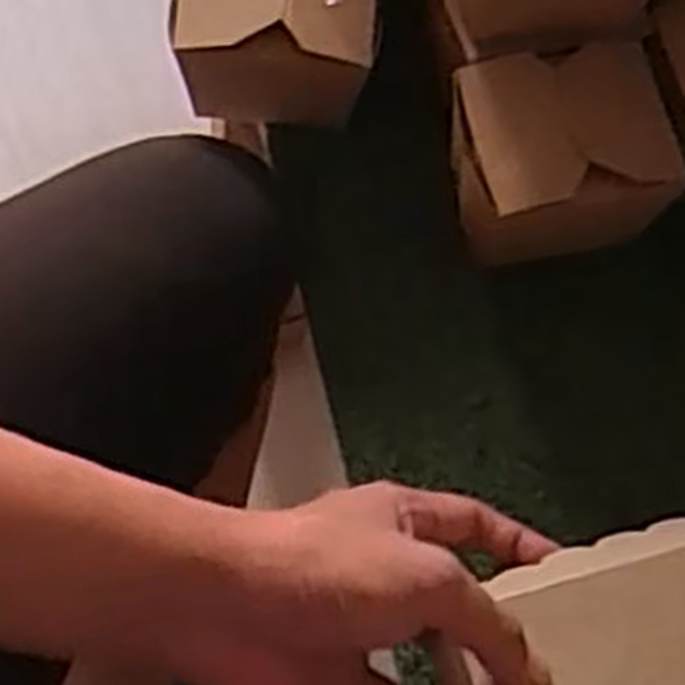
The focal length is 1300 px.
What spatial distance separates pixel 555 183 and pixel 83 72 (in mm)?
726

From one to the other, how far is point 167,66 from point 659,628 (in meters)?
0.823

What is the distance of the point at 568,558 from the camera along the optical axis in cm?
54.6

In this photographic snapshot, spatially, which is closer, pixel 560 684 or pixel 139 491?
pixel 139 491

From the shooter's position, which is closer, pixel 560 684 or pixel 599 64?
pixel 560 684

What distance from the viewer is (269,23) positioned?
618 mm

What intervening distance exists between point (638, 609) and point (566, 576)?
0.030 m

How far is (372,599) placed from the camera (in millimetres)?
458

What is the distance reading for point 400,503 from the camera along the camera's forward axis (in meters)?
0.521

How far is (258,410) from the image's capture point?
0.661 metres

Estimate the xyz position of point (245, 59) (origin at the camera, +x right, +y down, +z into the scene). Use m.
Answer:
(-0.048, -0.138, 0.631)

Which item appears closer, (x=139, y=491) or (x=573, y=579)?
(x=139, y=491)

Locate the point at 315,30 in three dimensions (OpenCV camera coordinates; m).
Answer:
(-0.013, -0.151, 0.623)

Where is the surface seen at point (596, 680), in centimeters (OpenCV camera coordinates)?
(9.8, 13.0, 51.2)

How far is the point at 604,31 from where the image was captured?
0.634m

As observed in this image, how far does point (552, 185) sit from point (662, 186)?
0.192 ft

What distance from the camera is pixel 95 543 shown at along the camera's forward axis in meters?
0.429

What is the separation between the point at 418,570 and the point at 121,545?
0.348ft

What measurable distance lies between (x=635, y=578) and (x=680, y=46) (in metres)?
0.258

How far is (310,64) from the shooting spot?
0.633 m

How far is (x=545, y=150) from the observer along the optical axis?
60.6 cm

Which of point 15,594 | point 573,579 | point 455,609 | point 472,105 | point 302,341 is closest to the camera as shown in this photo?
point 15,594

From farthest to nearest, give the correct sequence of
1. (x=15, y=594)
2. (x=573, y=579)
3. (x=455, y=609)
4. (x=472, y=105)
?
(x=472, y=105) > (x=573, y=579) > (x=455, y=609) > (x=15, y=594)
